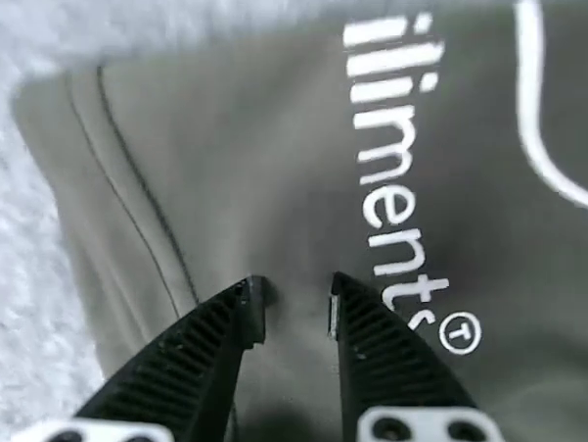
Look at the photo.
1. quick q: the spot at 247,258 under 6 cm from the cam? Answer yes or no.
No
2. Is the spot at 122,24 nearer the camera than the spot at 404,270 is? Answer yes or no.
Yes
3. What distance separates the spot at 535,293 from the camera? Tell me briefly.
It's roughly 12.5 cm from the lens.
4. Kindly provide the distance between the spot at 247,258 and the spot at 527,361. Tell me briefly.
Straight line: 8.6 cm.
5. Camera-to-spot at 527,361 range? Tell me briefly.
Roughly 13.0 cm.
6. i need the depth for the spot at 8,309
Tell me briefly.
Roughly 12.7 cm from the viewpoint.
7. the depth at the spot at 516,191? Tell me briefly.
I'd say 11.8 cm.
